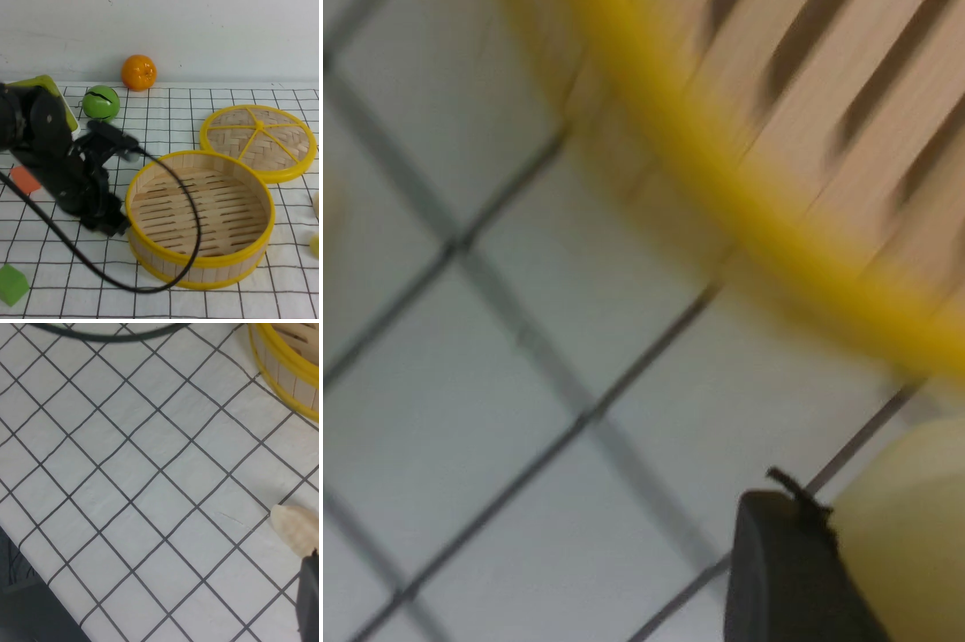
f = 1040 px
depth reading for the spot at (x=781, y=423) - 203 millimetres
est. distance the spot at (x=533, y=1) to the spot at (x=482, y=580) - 109 millimetres
lens-to-spot at (x=482, y=580) distance - 201 millimetres
closer one (the spot at (x=722, y=112), the spot at (x=522, y=443)) - The spot at (x=722, y=112)
the spot at (x=533, y=1) z distance from camera - 177 millimetres
